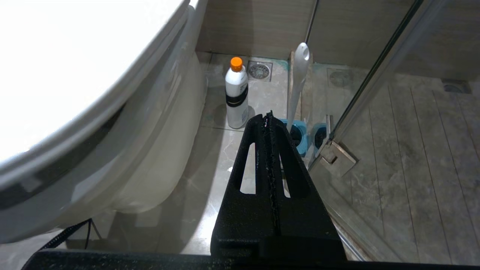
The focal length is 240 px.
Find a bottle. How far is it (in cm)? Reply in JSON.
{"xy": [235, 77], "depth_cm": 64.1}
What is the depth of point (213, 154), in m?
0.785
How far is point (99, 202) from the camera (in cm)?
36.8
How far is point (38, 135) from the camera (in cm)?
31.1
